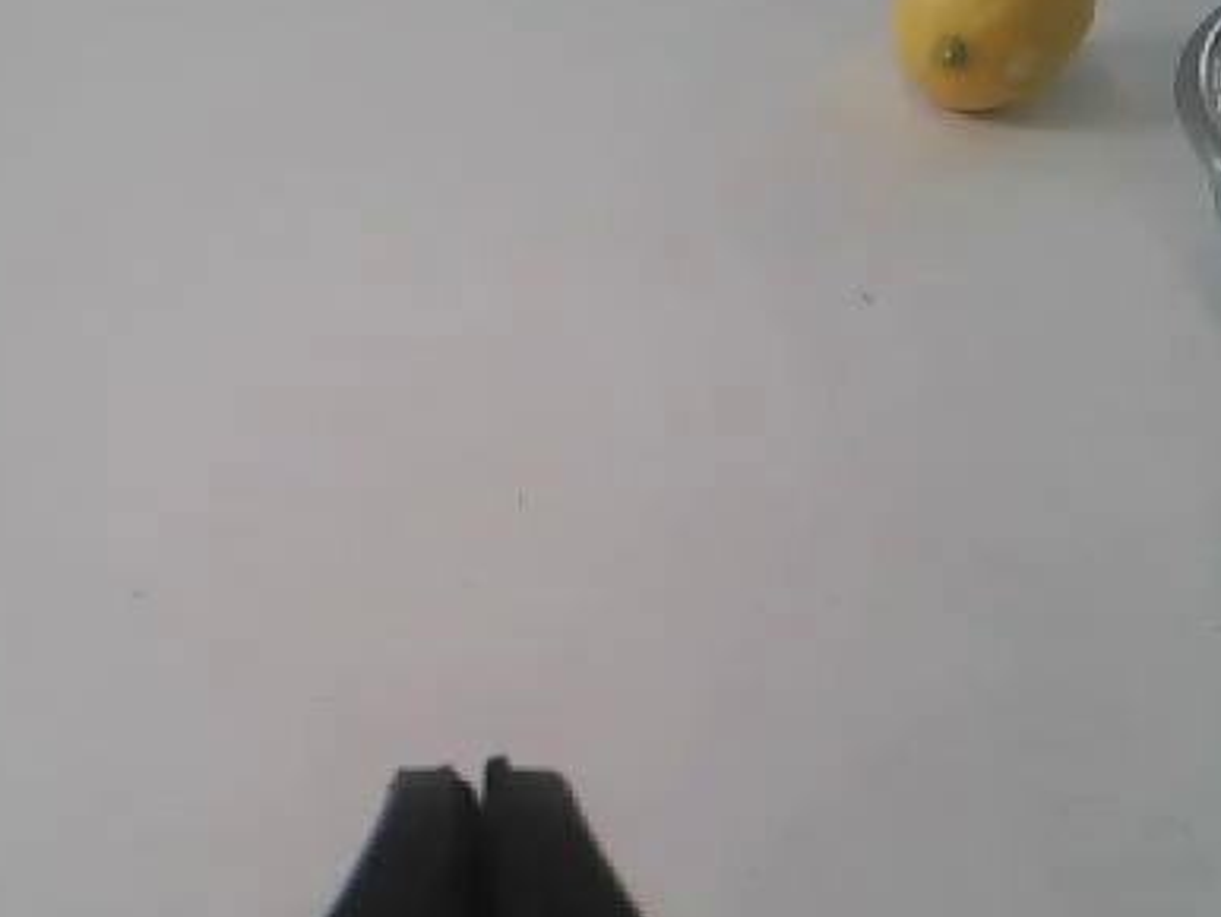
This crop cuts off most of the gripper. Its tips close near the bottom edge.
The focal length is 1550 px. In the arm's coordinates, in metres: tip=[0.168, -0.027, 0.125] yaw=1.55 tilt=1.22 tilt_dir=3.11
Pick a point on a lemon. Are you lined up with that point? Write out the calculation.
Lemon: at (997, 11)
Going straight down, the gripper lands: below the picture
Error right in the picture ≈ 0.158 m
Error up in the picture ≈ 0.363 m
Picture right, in the arm's axes = (cos(yaw), sin(yaw)) = (cos(1.55), sin(1.55)) = (0.021, 1.000)
Picture up, in the arm's axes = (-sin(yaw), cos(yaw)) = (-1.000, 0.021)
Move = error right · picture right + error up · picture up = 0.158 · (0.021, 1.000) + 0.363 · (-1.000, 0.021) = (-0.360, 0.166) m
Goal = tip + move = (0.168, -0.027) + (-0.360, 0.166) = (-0.192, 0.139) m
Length of the move = √((-0.360)² + 0.166²) = 0.396 m
Lined up (within 0.02 m)? 0.396 ≥ 0.02, so no
